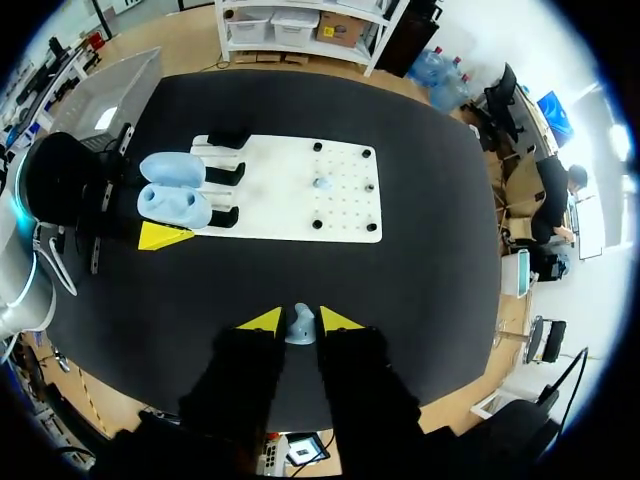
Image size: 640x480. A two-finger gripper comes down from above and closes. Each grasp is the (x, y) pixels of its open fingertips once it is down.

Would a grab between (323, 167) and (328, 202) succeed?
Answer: Yes

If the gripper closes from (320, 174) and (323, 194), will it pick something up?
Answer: Yes

